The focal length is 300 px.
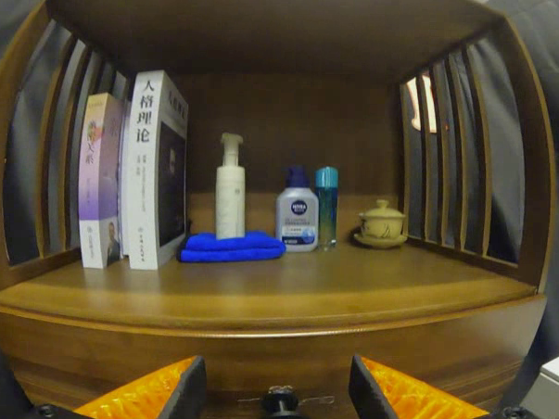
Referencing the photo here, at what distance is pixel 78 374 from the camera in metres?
0.165

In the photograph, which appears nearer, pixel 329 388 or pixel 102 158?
pixel 329 388

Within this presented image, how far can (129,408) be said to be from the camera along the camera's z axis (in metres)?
0.081

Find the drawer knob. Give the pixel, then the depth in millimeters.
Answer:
(283, 415), 145 millimeters

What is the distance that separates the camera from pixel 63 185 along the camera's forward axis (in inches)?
12.43

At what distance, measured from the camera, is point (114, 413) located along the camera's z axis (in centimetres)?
7.5

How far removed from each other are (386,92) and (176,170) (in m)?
0.436

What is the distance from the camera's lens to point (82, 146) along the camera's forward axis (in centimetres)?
29.8

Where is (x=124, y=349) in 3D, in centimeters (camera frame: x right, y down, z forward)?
(-11.0, 10.8, 17.0)

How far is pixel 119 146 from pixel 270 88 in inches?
12.17

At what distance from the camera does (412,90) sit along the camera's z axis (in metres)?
0.502

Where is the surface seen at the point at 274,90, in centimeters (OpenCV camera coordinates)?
(-1.0, -25.9, 53.4)

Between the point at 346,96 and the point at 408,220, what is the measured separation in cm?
29.7

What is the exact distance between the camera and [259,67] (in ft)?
1.667

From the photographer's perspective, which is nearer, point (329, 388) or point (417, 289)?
point (329, 388)

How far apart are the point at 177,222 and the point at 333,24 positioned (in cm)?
39.4

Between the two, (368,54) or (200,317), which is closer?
(200,317)

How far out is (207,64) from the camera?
481 millimetres
